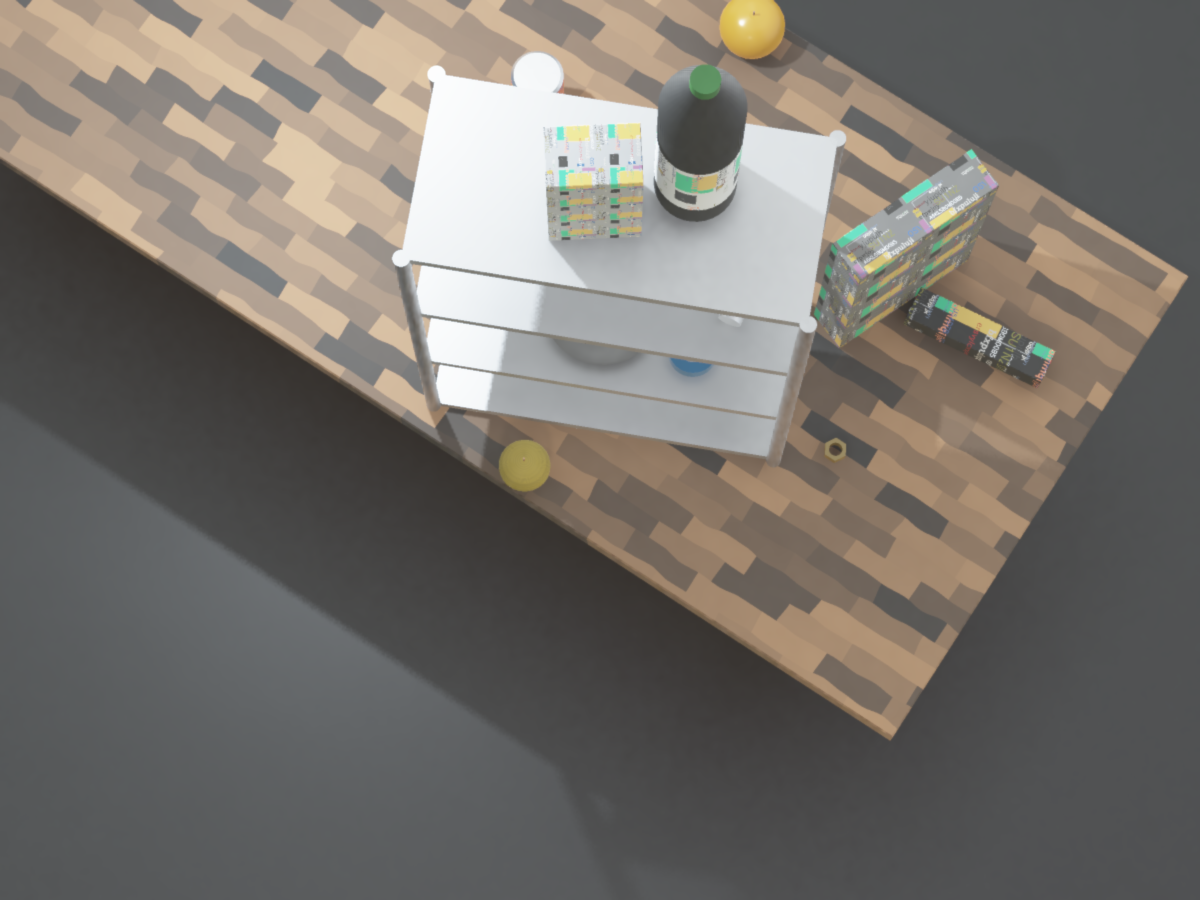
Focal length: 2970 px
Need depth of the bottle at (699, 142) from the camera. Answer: Roughly 2.89 m.
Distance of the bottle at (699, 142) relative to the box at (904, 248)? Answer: Best guess: 0.63 m.
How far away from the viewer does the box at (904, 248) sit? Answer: Depth: 3.46 m.
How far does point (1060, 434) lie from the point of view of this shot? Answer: Depth: 3.72 m.
